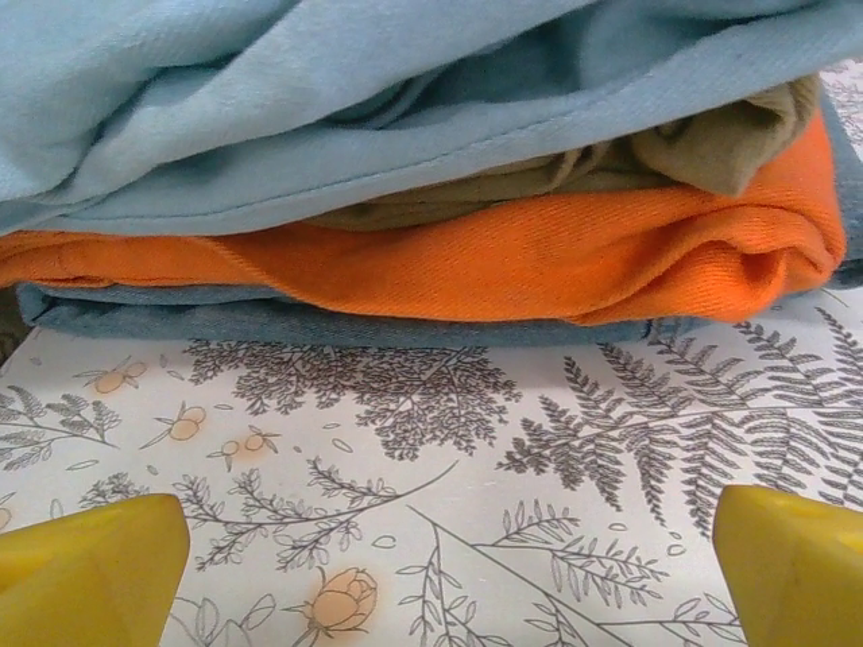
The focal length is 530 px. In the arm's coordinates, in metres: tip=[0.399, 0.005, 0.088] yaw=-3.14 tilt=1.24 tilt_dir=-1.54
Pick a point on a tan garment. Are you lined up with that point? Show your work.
Tan garment: at (701, 142)
Where the gripper would land if lowered vertically: (469, 630)
Offset right in the picture ≈ 0.065 m
Offset up in the picture ≈ 0.076 m
Picture right, in the arm's axes = (cos(yaw), sin(yaw)) = (cos(-3.14), sin(-3.14)) = (-1.000, -0.002)
Picture up, in the arm's axes = (-sin(yaw), cos(yaw)) = (0.002, -1.000)
Move = offset right × picture right + offset up × picture up = 0.065 × (-1.000, -0.002) + 0.076 × (0.002, -1.000) = (-0.065, -0.076) m
Target = tip + move = (0.399, 0.005) + (-0.065, -0.076) = (0.334, -0.071) m
Length of the move = √((-0.065)² + (-0.076)²) = 0.100 m
Lined up (within 0.02 m)? 0.100 ≥ 0.02, so no
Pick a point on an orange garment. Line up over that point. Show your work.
Orange garment: at (540, 256)
Where the gripper would land if lowered vertically: (469, 630)
Offset right in the picture ≈ 0.028 m
Offset up in the picture ≈ 0.080 m
Picture right, in the arm's axes = (cos(yaw), sin(yaw)) = (cos(-3.14), sin(-3.14)) = (-1.000, -0.002)
Picture up, in the arm's axes = (-sin(yaw), cos(yaw)) = (0.002, -1.000)
Move = offset right × picture right + offset up × picture up = 0.028 × (-1.000, -0.002) + 0.080 × (0.002, -1.000) = (-0.028, -0.080) m
Target = tip + move = (0.399, 0.005) + (-0.028, -0.080) = (0.371, -0.075) m
Length of the move = √((-0.028)² + (-0.080)²) = 0.085 m
Already lined up (within 0.02 m)? 0.085 ≥ 0.02, so no
